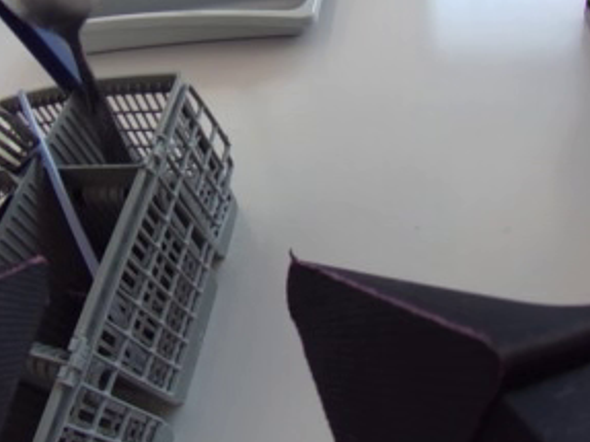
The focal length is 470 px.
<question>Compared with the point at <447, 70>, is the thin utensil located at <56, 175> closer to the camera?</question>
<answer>yes</answer>
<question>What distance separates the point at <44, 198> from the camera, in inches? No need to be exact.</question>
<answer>about 9 in</answer>
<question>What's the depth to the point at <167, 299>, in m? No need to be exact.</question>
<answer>about 0.21 m</answer>
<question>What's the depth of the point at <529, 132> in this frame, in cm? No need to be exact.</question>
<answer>about 31 cm</answer>
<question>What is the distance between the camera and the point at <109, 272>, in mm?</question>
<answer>about 173 mm</answer>
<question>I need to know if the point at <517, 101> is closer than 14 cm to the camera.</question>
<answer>no</answer>
